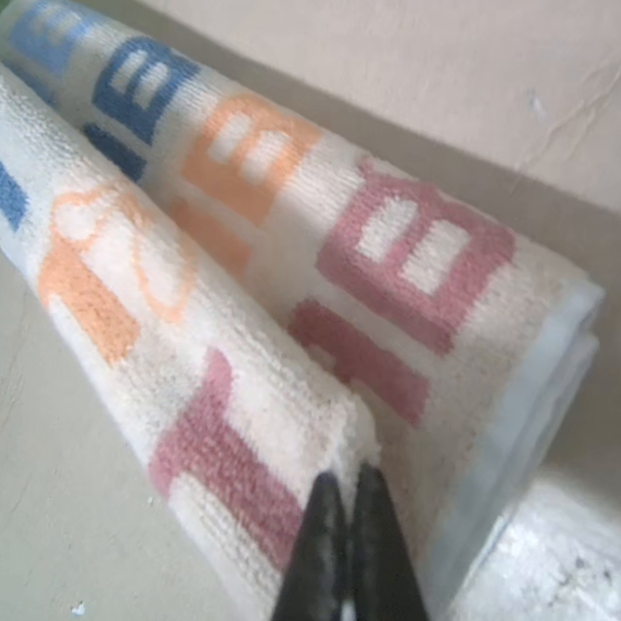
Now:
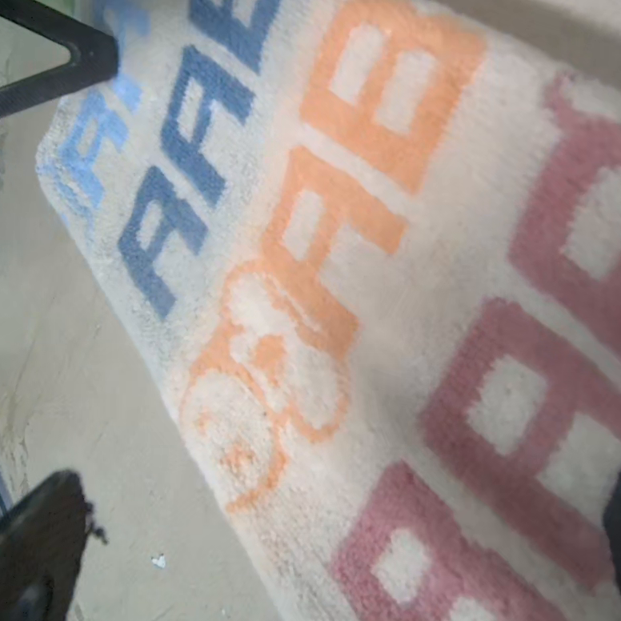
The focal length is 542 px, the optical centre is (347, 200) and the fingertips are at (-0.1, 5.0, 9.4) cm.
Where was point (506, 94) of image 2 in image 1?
[332, 158]
